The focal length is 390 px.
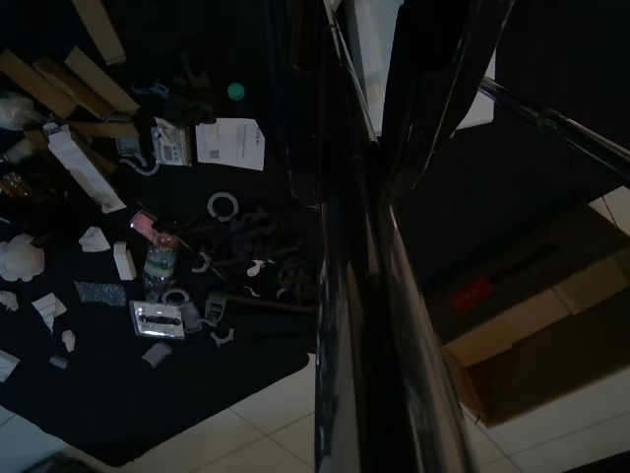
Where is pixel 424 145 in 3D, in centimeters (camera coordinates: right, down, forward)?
(2.2, -1.8, 8.1)

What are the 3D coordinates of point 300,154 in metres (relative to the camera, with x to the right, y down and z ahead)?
(-0.003, -0.018, 0.087)

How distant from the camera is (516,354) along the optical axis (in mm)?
970

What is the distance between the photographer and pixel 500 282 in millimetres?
794

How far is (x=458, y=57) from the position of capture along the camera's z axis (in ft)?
0.210

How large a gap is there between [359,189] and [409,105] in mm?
17

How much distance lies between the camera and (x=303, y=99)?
7.2 centimetres

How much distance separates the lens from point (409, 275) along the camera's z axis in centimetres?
7.4

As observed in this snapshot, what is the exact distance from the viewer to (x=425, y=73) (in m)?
0.067

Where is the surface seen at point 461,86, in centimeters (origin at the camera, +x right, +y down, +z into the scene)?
(2.5, -2.5, 6.8)

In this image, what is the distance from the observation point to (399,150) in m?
0.082

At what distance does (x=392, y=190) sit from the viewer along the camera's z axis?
0.086 metres

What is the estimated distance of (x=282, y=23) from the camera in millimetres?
60

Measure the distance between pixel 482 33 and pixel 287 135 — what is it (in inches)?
1.51
